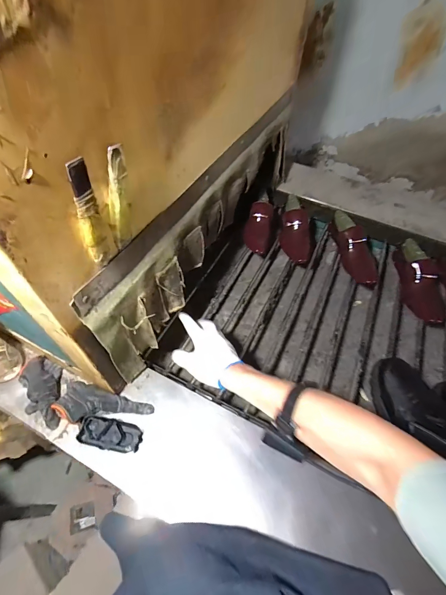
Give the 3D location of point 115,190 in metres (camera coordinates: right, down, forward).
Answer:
(-0.129, -0.129, 0.355)

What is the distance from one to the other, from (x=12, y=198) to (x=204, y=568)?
0.487 meters

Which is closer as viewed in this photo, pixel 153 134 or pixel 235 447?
pixel 153 134

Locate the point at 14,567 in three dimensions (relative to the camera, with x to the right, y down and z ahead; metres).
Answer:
(-0.579, 0.751, 0.820)

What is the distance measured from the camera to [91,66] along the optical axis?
28.2cm

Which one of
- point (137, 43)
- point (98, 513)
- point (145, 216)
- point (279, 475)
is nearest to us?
point (137, 43)

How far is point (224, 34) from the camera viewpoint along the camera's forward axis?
462mm

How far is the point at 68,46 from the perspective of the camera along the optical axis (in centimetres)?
25.5

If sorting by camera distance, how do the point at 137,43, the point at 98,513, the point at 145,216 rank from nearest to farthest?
the point at 137,43
the point at 145,216
the point at 98,513

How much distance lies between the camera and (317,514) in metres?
0.523

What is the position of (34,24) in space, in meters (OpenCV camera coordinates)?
(-0.145, -0.210, 0.227)

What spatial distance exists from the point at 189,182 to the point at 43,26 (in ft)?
0.998

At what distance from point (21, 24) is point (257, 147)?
0.627 m

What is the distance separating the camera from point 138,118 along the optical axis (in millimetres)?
369

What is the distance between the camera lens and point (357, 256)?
0.894 meters

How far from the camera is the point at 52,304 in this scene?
352mm

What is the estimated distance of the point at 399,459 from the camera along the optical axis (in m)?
0.317

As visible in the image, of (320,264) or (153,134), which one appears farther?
(320,264)

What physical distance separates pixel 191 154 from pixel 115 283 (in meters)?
0.255

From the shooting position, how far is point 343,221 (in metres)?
0.938

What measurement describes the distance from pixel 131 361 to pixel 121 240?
10.81 inches

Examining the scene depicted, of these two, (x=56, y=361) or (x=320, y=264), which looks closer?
(x=56, y=361)

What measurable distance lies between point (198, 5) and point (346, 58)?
2.014 meters
